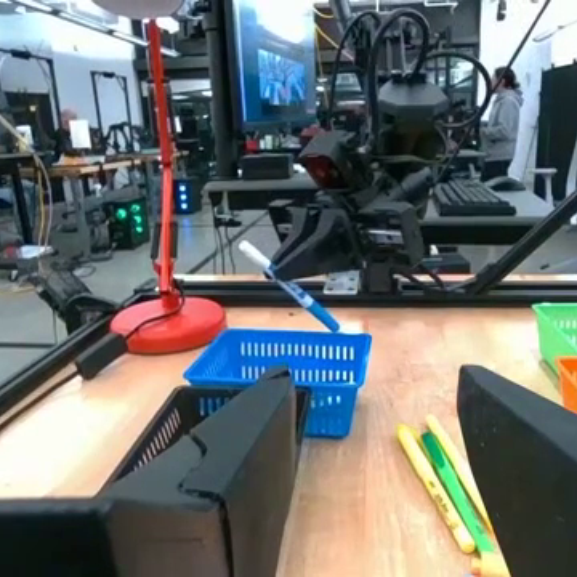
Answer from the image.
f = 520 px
Prompt: Camera view: the blue tray near (x=326, y=358) left or right of the gripper?
Response: left

Prompt: Should the end effector go left or right so it's aligned with the black tray near (x=194, y=403)?
Response: left

Prompt: How far forward of the tool tip is the black tray near (x=194, y=403), along the tool axis?
Response: about 266 millimeters

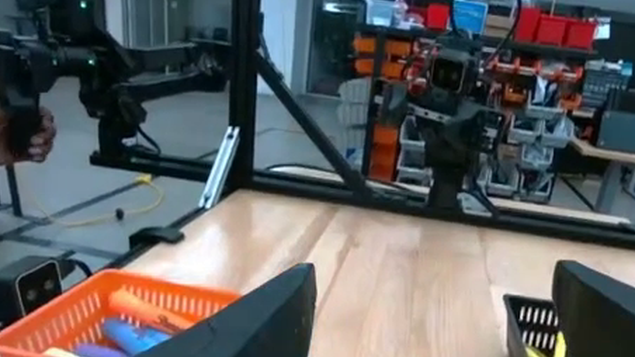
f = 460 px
Prompt: Camera view: the orange tray near (x=62, y=325) left or right of the gripper?
Response: left

Prompt: How far forward of the tool tip is the orange tray near (x=62, y=325), along the tool axis?
Response: about 185 millimeters

